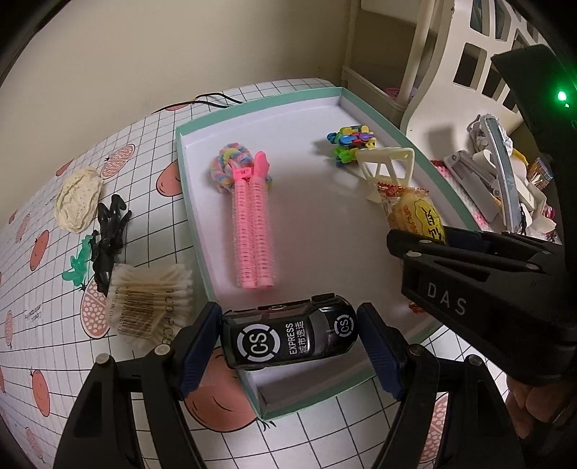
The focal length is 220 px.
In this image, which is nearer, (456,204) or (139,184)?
(456,204)

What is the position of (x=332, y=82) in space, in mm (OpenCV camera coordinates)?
(107, -390, 405)

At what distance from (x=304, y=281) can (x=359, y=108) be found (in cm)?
23.6

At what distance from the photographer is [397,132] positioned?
203 millimetres

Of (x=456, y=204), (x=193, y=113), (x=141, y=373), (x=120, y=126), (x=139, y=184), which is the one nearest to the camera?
(x=141, y=373)

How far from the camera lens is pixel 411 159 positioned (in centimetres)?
14.9

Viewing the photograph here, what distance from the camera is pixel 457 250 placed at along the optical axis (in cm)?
7.9

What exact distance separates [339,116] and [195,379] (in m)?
0.314

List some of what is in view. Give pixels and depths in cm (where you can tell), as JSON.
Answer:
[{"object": "multicoloured block toy", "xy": [350, 143], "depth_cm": 18.2}, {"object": "cream plastic stand", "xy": [386, 166]}, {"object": "pink hair roller", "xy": [252, 235], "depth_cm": 15.0}, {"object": "pastel rainbow scrunchie", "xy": [231, 155], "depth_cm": 17.2}]

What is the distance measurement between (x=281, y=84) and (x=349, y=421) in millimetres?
459

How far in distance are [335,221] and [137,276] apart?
0.544 feet

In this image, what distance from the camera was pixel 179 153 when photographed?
0.627ft

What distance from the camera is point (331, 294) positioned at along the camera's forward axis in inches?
4.59

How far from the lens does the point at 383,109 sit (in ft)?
1.021

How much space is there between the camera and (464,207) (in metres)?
0.158

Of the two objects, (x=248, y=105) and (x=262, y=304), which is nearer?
(x=262, y=304)

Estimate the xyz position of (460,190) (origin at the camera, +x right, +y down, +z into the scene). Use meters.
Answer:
(0.236, -0.078, 0.225)

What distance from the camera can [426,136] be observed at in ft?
0.765
